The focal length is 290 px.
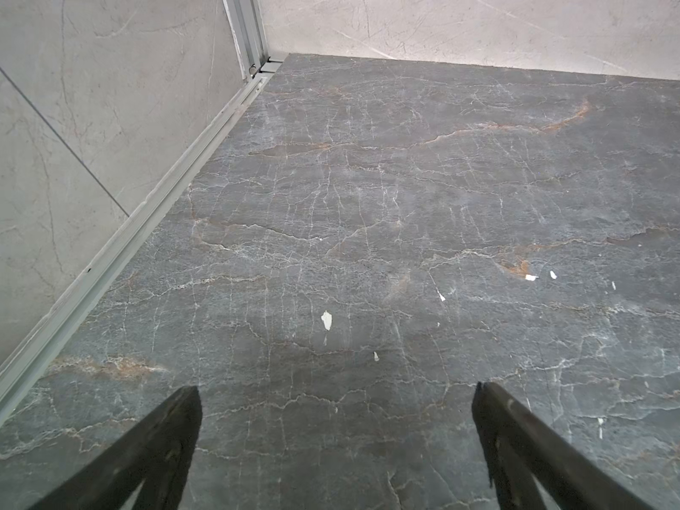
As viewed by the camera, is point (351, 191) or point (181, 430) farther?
point (351, 191)

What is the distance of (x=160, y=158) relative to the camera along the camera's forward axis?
0.31 metres

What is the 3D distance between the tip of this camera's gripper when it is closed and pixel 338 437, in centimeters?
5.5

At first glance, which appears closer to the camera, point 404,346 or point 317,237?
point 404,346

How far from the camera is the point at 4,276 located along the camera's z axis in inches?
8.05

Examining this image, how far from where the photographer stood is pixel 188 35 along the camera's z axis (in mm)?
314

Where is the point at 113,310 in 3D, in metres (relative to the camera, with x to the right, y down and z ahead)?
(-0.145, 0.033, 0.181)

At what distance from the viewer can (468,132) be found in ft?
0.88

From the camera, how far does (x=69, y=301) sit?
21.8 cm

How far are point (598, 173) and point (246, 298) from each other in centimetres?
28.8

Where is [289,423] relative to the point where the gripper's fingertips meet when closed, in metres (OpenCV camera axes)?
(-0.024, 0.031, 0.047)

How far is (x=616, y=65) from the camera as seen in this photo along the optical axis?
1.051 feet

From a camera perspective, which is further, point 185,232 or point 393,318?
point 185,232

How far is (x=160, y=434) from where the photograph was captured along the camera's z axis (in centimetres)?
7.8

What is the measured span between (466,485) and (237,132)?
307mm

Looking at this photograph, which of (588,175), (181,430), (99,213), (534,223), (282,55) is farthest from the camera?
(282,55)

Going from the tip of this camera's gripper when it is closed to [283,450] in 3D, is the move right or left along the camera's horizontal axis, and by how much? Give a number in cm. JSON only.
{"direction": "left", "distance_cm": 2.6}

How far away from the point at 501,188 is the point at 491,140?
2.33 inches

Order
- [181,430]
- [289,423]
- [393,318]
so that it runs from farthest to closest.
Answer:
1. [393,318]
2. [289,423]
3. [181,430]

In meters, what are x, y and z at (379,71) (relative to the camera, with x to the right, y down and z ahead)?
(0.048, -0.213, 0.345)

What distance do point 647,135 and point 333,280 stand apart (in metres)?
0.31

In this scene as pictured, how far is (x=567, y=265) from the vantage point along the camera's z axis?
18.6 centimetres

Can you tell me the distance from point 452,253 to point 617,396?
0.10 m

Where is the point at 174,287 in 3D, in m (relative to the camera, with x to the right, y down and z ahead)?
(-0.110, 0.020, 0.188)

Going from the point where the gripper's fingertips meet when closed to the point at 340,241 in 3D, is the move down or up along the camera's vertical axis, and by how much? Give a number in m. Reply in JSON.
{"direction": "up", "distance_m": 0.056}

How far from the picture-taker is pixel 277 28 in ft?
1.26
